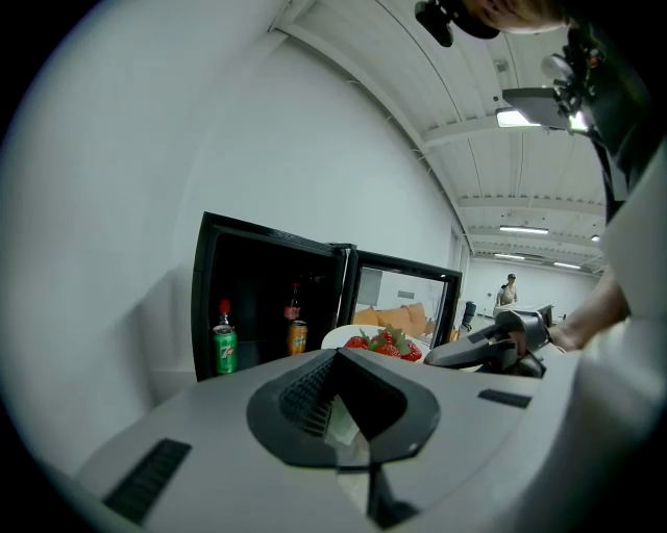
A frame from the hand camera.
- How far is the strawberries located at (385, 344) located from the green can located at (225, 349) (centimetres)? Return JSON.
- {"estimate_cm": 37.0}
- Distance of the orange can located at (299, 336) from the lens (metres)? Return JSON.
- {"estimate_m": 0.474}
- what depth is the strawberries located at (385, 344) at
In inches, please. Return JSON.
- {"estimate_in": 7.7}
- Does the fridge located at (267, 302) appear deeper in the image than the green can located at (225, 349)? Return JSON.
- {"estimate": true}
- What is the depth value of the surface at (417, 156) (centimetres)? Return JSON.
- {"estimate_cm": 182.9}
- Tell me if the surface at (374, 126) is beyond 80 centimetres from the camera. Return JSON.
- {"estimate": true}
